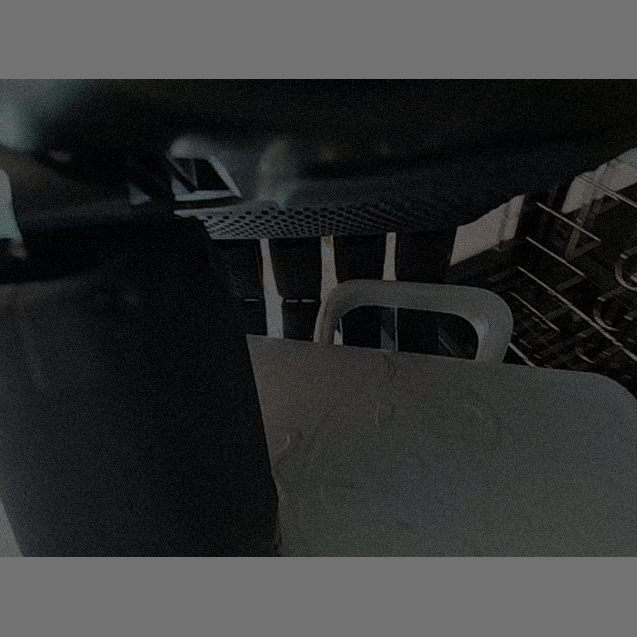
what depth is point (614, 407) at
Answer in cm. Around 8.0 centimetres
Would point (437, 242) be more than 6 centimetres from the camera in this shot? Yes
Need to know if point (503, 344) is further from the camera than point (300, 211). Yes
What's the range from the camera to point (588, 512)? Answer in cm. Around 7.0 centimetres
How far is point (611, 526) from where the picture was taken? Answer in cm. Around 6.9 centimetres
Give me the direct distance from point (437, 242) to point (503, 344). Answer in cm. Around 3.5 centimetres
